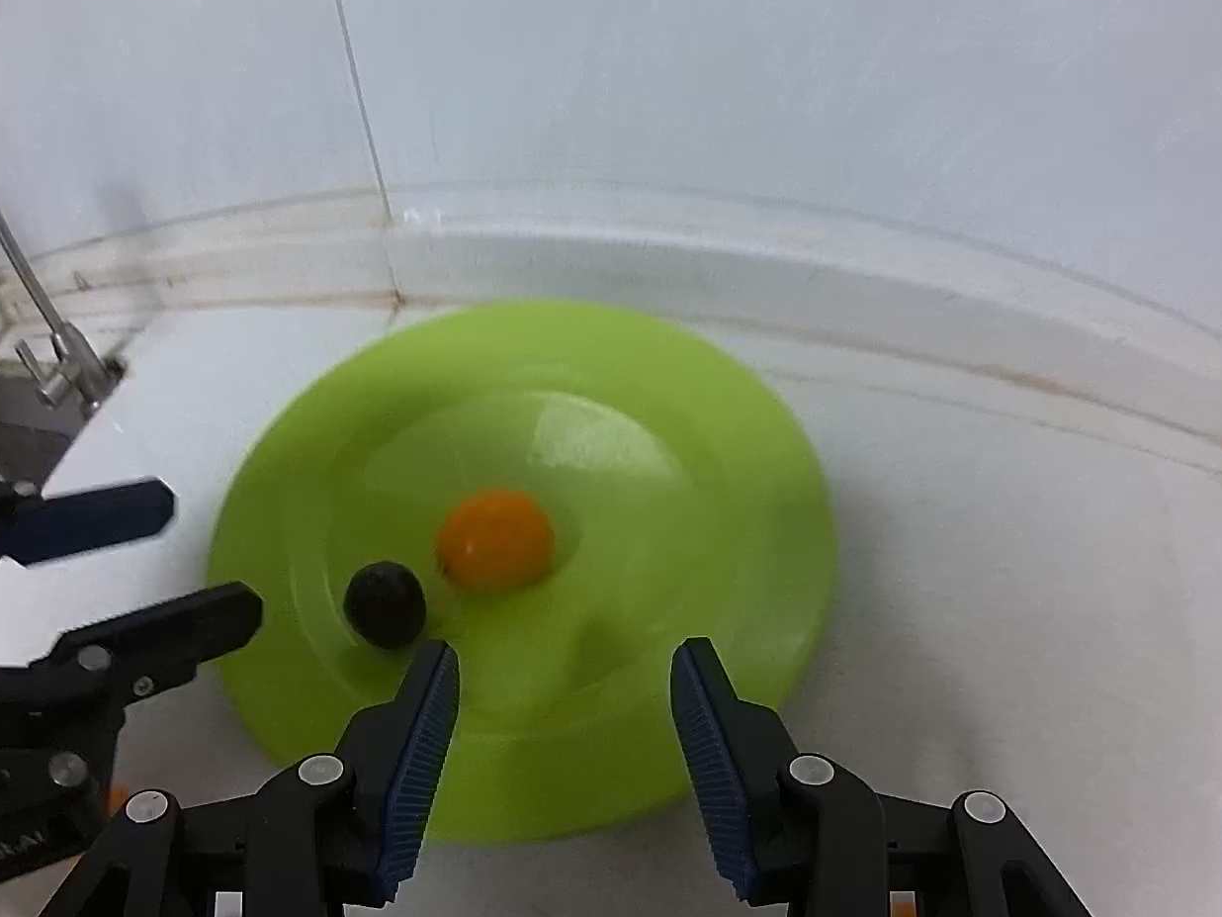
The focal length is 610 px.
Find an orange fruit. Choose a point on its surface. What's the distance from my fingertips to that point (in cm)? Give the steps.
Where the fingertips would meet: pixel (568, 658), depth ≈ 12.9 cm
Orange fruit: pixel (494, 538), depth ≈ 18.7 cm
Forward = object depth − fingertip depth = 18.7 − 12.9 = 5.8 cm
Right of the fingertips ≈ -2.2 cm
Down from the fingertips ≈ -2.2 cm
Straight-line distance = √(forward² + right² + down²) = √(5.8² + (-2.2)² + (-2.2)²) = 6.6 cm
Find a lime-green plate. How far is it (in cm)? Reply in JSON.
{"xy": [319, 682], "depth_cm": 17.1}
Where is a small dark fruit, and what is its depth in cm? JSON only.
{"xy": [386, 590], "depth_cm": 17.4}
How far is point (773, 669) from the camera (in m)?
0.158
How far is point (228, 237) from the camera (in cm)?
31.0
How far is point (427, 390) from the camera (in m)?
0.248
